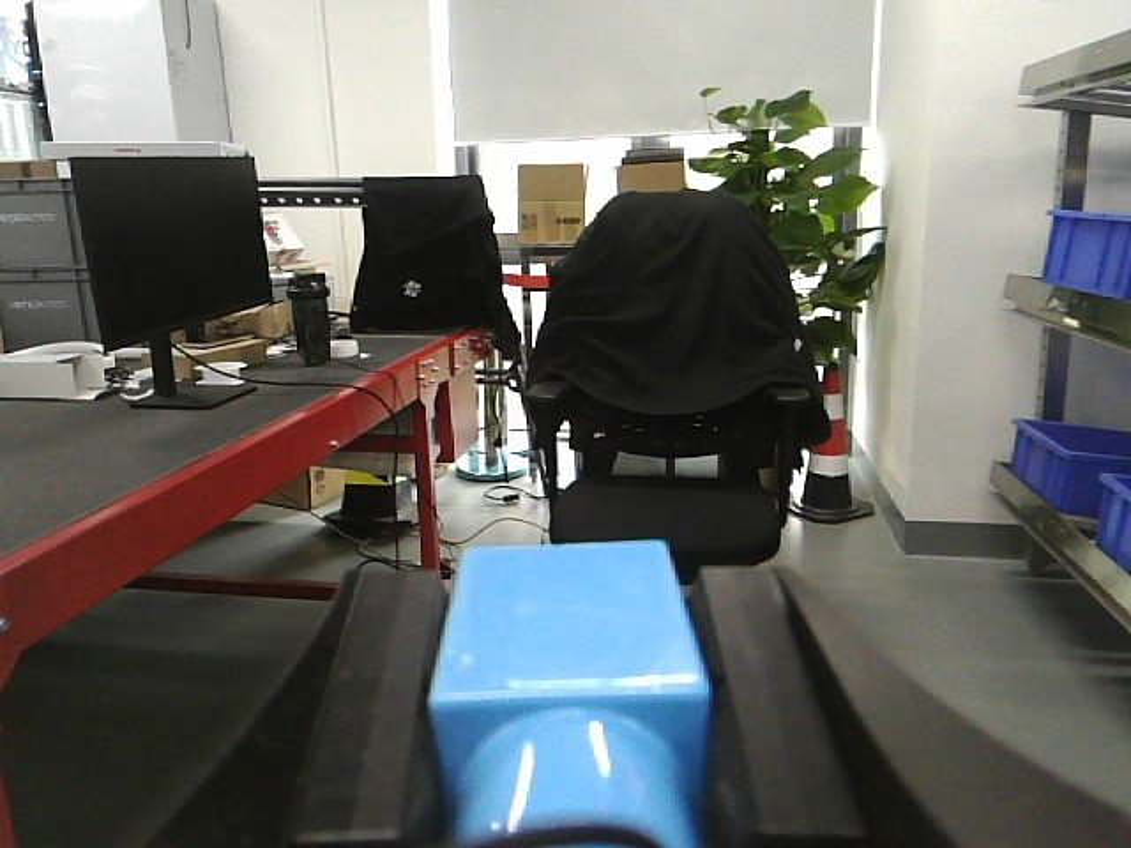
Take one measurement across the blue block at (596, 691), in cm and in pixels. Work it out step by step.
True size ≈ 2.7 cm
Opposite edges: (432, 685), (709, 696)
Apparent size = √((709 − 432)² + (696 − 685)²) = 277 px
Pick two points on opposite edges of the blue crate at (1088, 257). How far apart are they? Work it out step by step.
True size ≈ 15.7 cm
Opposite edges: (1086, 289), (1093, 212)
Apparent size = √((1093 − 1086)² + (289 − 212)²) = 77 px
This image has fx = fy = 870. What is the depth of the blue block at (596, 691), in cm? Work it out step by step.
Distance = focal length × true size / apparent size = 870 × 2.7 / 277 = 8.5 cm
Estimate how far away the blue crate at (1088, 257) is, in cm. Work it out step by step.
Distance = focal length × true size / apparent size = 870 × 15.7 / 77 = 177.4 cm
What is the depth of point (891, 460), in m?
2.73
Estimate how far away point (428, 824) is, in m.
0.08
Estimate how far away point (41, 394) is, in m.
1.69
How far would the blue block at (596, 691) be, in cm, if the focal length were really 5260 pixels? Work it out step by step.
Distance = focal length × true size / apparent size = 5260 × 2.7 / 277 = 51.3 cm
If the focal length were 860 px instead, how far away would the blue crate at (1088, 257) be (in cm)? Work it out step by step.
Distance = focal length × true size / apparent size = 860 × 15.7 / 77 = 175.4 cm
